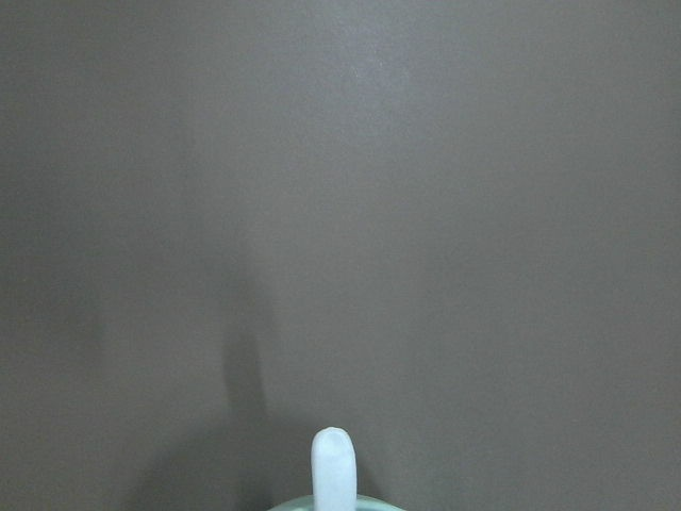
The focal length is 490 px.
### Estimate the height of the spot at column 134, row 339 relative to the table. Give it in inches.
It's 0.0 inches up.

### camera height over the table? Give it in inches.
The camera is at 10.2 inches.

